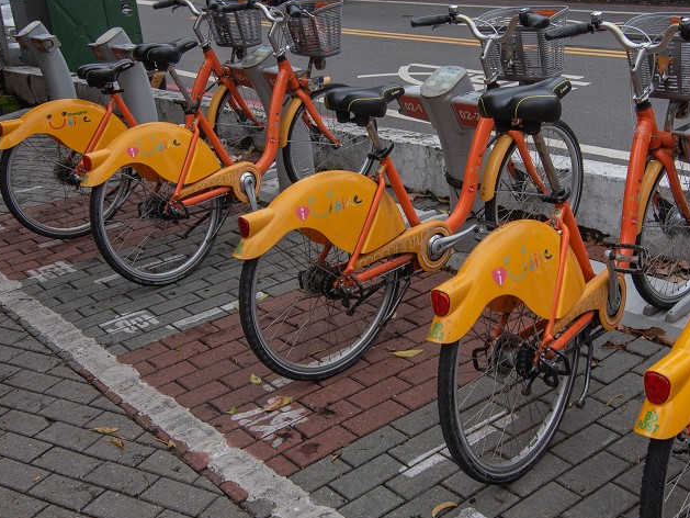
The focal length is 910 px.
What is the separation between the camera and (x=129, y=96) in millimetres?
6982

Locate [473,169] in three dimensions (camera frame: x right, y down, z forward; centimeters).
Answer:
(63, -44, 440)

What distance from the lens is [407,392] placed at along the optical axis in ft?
13.8

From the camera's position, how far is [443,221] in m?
4.45

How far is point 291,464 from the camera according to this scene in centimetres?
375

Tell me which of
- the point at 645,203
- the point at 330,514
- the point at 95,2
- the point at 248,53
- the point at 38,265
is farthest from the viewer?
the point at 95,2

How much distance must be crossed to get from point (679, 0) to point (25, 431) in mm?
14414

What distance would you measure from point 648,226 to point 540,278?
1.48m

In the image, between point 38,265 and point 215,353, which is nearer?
point 215,353

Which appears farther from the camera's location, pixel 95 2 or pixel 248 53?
pixel 95 2

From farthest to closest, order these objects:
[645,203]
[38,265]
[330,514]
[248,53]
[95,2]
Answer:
1. [95,2]
2. [248,53]
3. [38,265]
4. [645,203]
5. [330,514]

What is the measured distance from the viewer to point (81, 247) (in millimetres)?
6366

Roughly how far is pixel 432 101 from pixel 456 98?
140 millimetres

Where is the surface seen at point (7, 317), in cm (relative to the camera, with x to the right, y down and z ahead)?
(-196, 34, 540)

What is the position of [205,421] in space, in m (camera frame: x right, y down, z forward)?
(-0.62, 0.73, 4.11)

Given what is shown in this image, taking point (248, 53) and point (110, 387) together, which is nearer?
point (110, 387)

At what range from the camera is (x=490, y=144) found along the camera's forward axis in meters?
4.65

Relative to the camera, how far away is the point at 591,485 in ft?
11.3

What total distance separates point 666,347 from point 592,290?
98cm

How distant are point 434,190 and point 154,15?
14.2m

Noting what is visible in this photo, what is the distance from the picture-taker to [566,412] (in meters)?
3.90

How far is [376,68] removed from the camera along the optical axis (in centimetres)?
1173

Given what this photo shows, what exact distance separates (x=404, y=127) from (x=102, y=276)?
391cm
